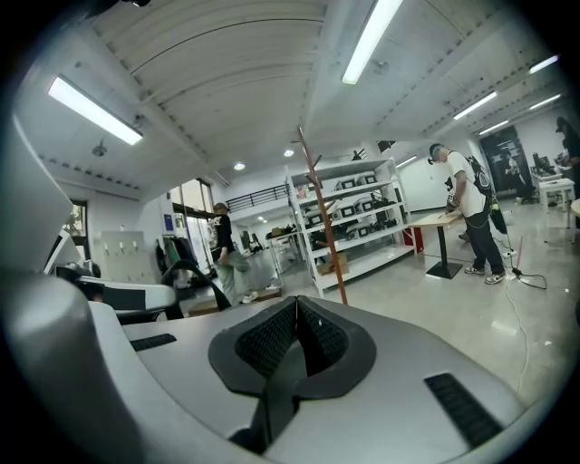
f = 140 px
What distance separates the spot at x=193, y=178 from the camera, in metres? Answer in a sentence. It's 2.29 meters away.
The spot at x=340, y=246 — depth, in metres? Tell me briefly. 1.94 meters from the camera.
Now find how far the spot at x=340, y=246 is from the spot at x=343, y=185. Report lengths in metres. Tell me briefly. ~0.98 meters
Figure out the depth difference between the spot at x=259, y=182 and the closer spot at x=203, y=248
Report lengths in metres. Tell me briefly. By about 2.57 meters.
